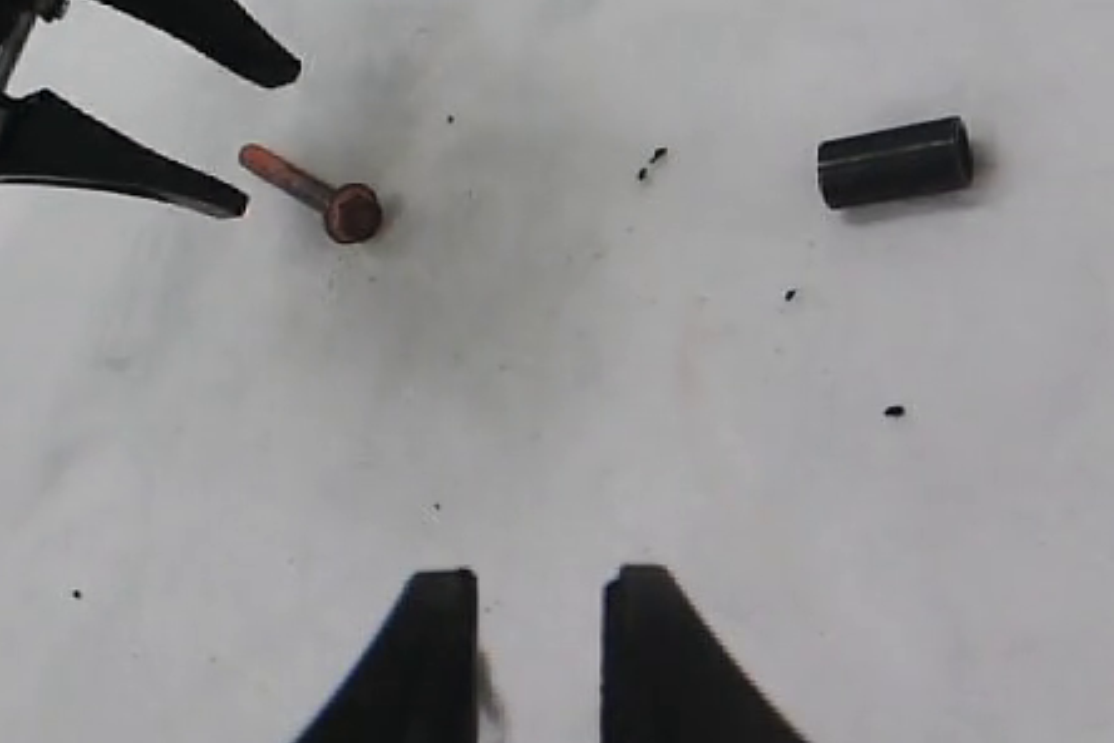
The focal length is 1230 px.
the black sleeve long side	37 millimetres
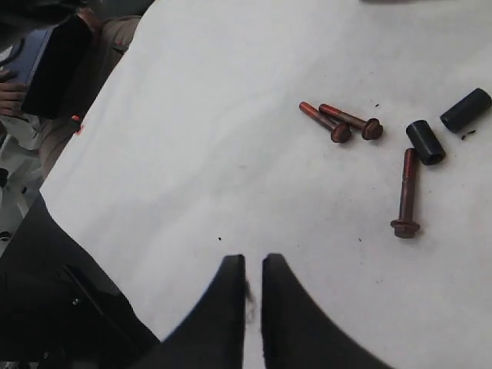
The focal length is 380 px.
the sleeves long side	38 millimetres
